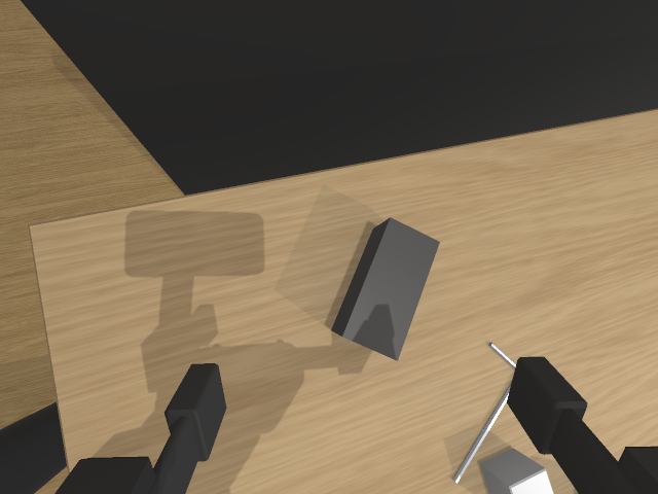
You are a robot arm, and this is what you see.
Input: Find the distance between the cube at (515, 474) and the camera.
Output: 18.2 cm
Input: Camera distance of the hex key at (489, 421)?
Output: 20.3 cm
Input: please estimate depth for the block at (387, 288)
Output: 17.4 cm
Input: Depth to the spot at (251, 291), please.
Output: 19.0 cm
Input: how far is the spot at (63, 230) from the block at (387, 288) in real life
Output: 18.8 cm
